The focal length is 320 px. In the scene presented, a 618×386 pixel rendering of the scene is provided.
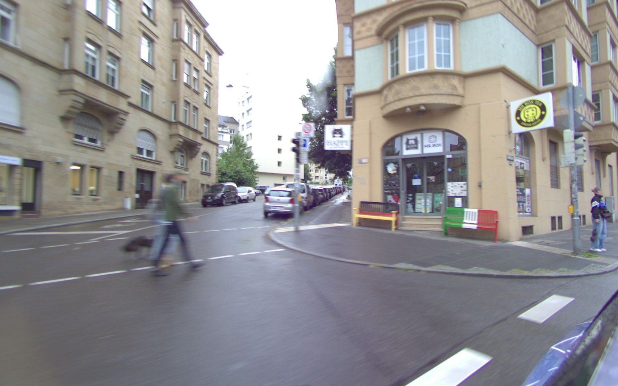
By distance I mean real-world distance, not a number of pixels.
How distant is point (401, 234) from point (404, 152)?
3.45 metres

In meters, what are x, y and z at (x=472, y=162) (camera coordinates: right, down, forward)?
(5.58, -0.84, 10.61)

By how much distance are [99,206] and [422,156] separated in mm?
18073

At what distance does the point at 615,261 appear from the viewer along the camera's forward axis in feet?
23.3

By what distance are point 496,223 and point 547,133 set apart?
207 inches

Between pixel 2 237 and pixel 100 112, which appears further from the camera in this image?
pixel 100 112

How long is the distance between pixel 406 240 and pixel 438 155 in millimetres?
4449

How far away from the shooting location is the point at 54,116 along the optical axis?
52.9 ft

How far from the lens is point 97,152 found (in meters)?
18.7

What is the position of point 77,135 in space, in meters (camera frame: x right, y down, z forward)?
(-12.94, -2.93, 18.17)

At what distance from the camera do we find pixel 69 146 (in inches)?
666

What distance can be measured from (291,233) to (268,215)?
6.30 meters

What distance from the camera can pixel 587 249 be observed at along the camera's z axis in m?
8.11

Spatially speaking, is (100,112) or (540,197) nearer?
(540,197)

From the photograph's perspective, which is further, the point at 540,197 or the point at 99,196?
the point at 99,196

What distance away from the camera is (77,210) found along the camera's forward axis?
1739cm

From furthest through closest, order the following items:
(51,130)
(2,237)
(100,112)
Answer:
1. (100,112)
2. (51,130)
3. (2,237)

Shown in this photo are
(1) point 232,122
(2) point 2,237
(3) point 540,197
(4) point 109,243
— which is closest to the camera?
(4) point 109,243

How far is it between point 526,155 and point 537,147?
2.26 feet

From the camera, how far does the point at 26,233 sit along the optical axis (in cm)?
1048

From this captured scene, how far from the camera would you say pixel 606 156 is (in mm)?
19384

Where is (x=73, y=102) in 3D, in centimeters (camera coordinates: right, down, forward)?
(-1187, -430, 1641)

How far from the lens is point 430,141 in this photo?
38.0ft
